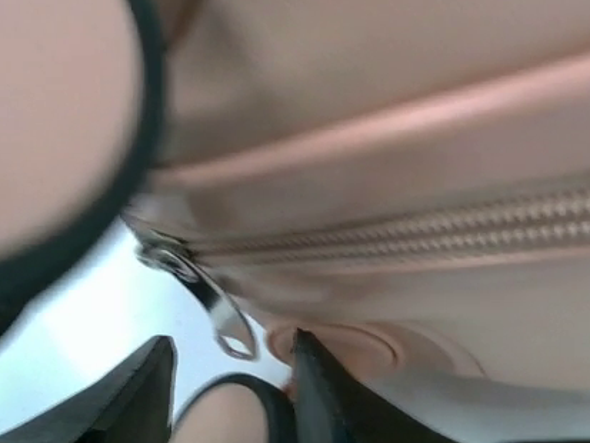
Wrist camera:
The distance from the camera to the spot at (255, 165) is 8.5 centimeters.
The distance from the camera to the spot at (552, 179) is 7.6 centimeters.
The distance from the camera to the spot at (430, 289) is 10.6 centimeters.
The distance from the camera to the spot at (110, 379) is 10.4 centimeters.
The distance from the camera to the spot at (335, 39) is 7.4 centimeters.
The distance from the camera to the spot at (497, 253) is 8.8 centimeters.
